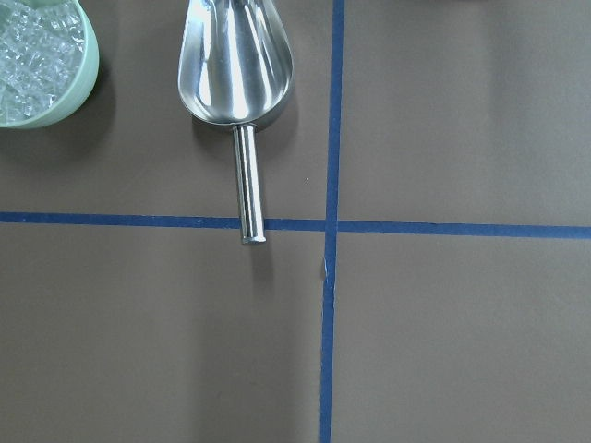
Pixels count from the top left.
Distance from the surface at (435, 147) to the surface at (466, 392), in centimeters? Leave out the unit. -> 20.8
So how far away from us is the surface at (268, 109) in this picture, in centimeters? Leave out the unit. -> 33.8
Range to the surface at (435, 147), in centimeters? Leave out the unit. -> 36.9
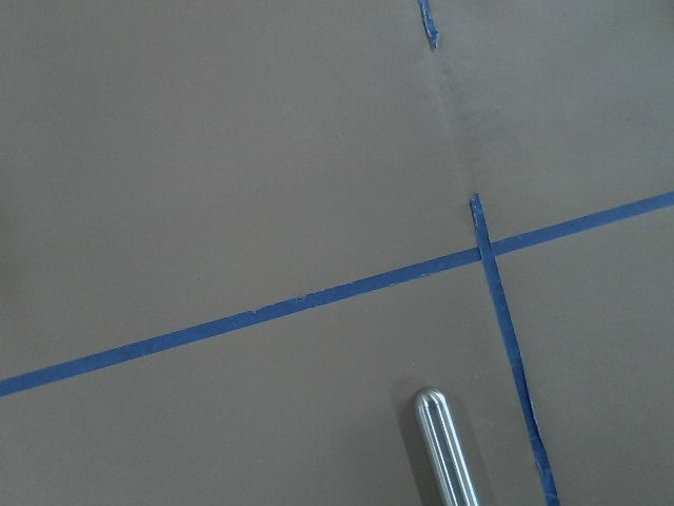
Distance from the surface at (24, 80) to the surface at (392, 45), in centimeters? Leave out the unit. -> 24.2
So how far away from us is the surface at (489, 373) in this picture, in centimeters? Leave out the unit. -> 34.3
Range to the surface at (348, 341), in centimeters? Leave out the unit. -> 33.2
